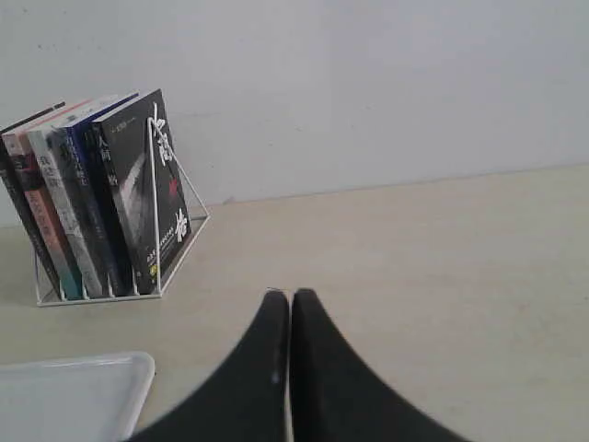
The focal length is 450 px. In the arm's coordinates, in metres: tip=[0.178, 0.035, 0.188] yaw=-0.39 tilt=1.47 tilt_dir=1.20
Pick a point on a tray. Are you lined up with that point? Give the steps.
Tray: pixel (64, 397)
Where the gripper would land if lowered straight down: below the image
Error right in the image ≈ -0.242 m
Error up in the image ≈ 0.191 m
Image right, in the arm's axes = (cos(yaw), sin(yaw)) = (cos(-0.39), sin(-0.39)) = (0.925, -0.380)
Image up, in the arm's axes = (-sin(yaw), cos(yaw)) = (0.380, 0.925)
Move = error right × image right + error up × image up = -0.242 × (0.925, -0.380) + 0.191 × (0.380, 0.925) = (-0.151, 0.269) m
New position = tip + move = (0.178, 0.035) + (-0.151, 0.269) = (0.027, 0.304) m
Length of the move = √((-0.151)² + 0.269²) = 0.308 m
Lined up (within 0.02 m)? 0.308 ≥ 0.02, so no
